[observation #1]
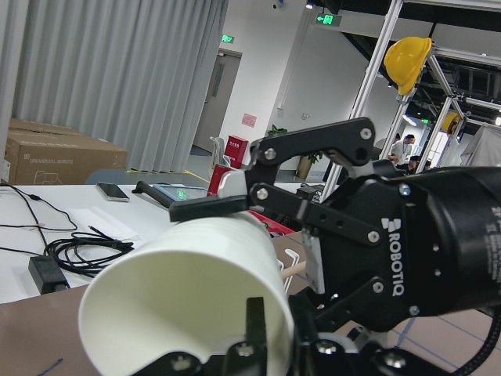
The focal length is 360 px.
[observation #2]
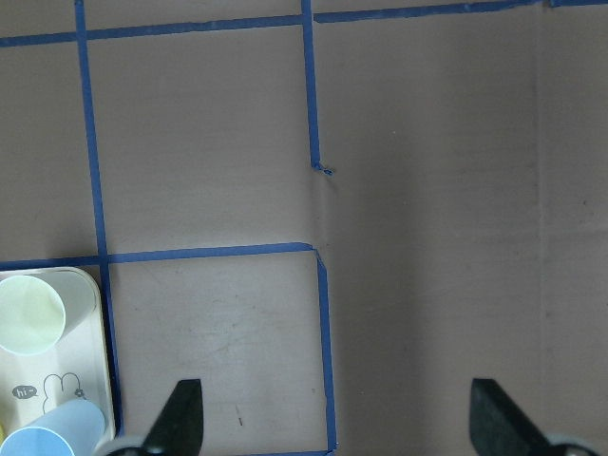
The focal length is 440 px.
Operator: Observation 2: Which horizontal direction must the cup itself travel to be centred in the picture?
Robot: Right.
